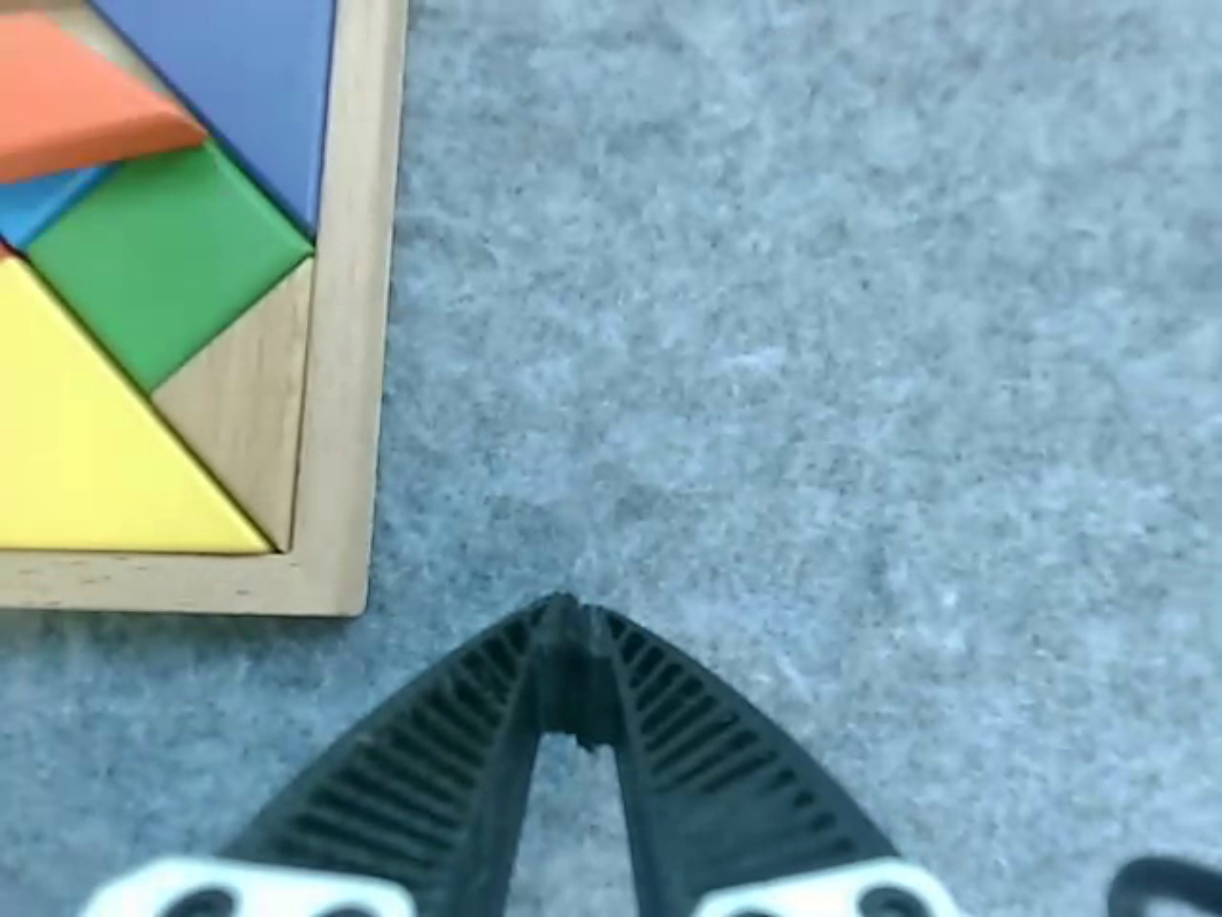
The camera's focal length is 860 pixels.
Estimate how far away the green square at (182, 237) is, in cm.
13.8
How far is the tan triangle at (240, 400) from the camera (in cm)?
13.6
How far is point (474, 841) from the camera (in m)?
0.09
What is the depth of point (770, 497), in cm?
14.0
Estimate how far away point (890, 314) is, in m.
0.14
